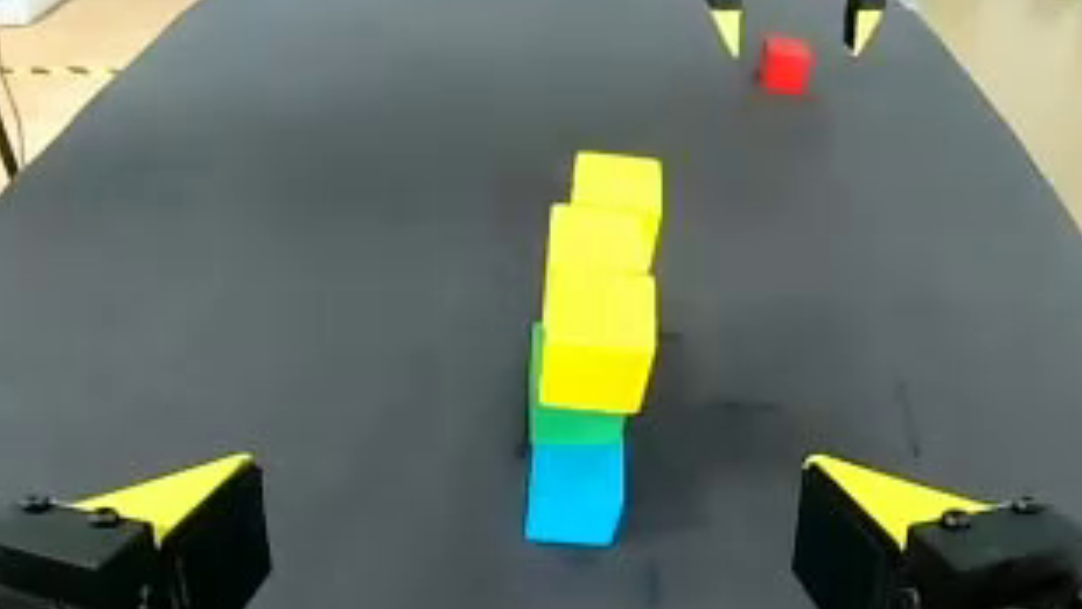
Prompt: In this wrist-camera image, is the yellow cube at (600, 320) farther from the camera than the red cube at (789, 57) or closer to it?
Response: Closer.

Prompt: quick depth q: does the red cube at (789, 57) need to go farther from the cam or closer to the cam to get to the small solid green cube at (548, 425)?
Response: Closer.

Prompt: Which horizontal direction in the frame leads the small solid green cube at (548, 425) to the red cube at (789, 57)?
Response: Right.

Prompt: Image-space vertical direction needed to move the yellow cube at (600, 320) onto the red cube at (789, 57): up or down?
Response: Up.

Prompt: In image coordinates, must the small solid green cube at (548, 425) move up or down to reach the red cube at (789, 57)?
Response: Up.

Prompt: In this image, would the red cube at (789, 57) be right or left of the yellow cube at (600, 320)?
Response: Right.

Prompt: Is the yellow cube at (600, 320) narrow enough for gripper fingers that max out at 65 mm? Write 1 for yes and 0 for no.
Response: 1

